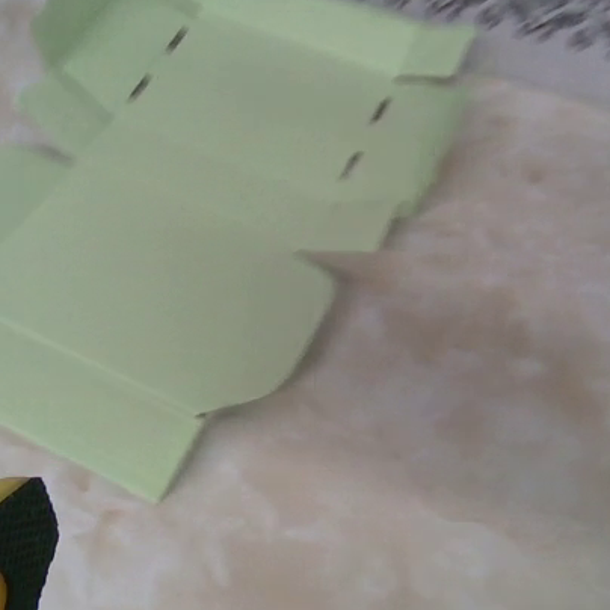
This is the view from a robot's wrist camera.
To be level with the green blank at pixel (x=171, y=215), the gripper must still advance 24.0 cm.
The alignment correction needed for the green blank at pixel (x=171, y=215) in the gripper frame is 9.1 cm left and 3.6 cm down.
